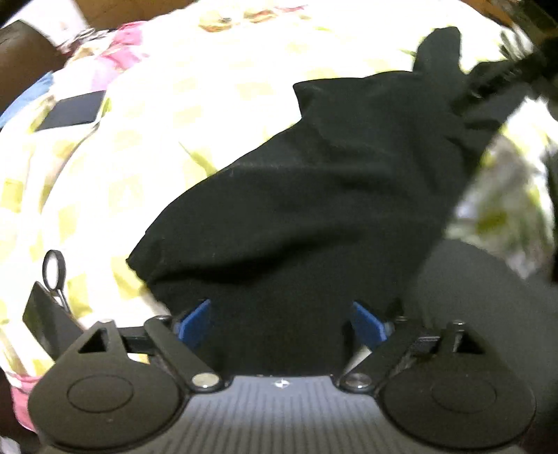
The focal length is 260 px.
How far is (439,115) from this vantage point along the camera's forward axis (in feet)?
0.874

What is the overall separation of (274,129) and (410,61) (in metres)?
0.303

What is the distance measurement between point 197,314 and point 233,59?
0.484m

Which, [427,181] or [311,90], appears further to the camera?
[311,90]

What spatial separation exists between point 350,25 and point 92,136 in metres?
0.615

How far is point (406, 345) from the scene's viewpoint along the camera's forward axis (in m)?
0.075

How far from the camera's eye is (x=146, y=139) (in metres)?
0.347

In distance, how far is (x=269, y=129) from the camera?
1.028ft

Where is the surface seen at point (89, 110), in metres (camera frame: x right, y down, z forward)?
(-0.457, -0.312, 0.439)

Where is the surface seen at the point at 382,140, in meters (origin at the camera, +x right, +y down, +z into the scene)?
(0.117, -0.114, 0.266)

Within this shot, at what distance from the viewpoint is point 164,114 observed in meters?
0.372

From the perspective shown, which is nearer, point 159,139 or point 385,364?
point 385,364

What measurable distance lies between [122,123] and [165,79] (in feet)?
0.443

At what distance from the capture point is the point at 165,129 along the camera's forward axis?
352mm

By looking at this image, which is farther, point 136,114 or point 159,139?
point 136,114

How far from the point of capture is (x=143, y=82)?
0.446 meters

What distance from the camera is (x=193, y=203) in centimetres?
23.6
